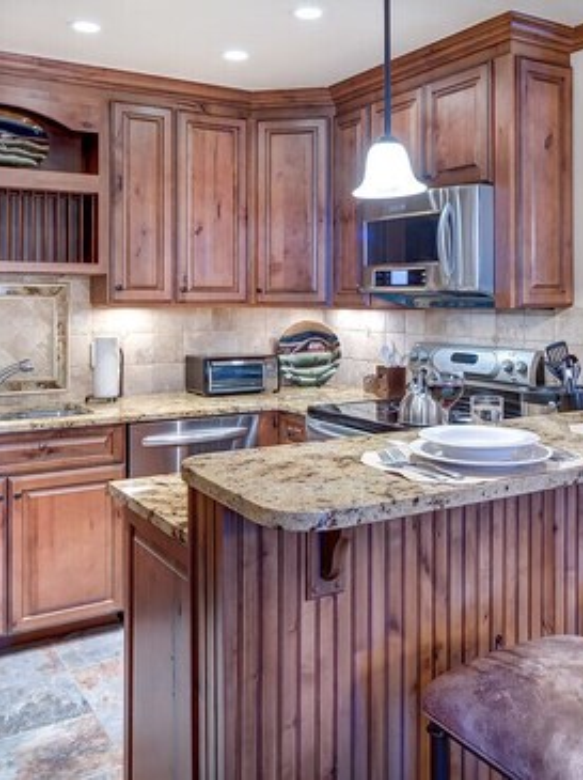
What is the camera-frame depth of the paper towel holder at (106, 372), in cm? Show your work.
Opposite edges: (106, 336), (106, 401)
True size across the line of sight ≈ 32.0 cm
Size in pixels = 401 - 336 = 65 px
Focal length ≈ 830 px
Depth = focal length · true size / size in pixels = 830 · 32.0 / 65 = 408.6 cm
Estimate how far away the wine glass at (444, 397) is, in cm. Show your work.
Opposite edges: (441, 373), (441, 423)
True size across the line of sight ≈ 15.1 cm
Size in pixels = 423 - 373 = 50 px
Depth = focal length · true size / size in pixels = 830 · 15.1 / 50 = 250.7 cm
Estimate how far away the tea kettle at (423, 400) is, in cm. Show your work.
Opposite edges: (421, 366), (421, 427)
True size across the line of sight ≈ 22.4 cm
Size in pixels = 427 - 366 = 61 px
Depth = focal length · true size / size in pixels = 830 · 22.4 / 61 = 304.8 cm
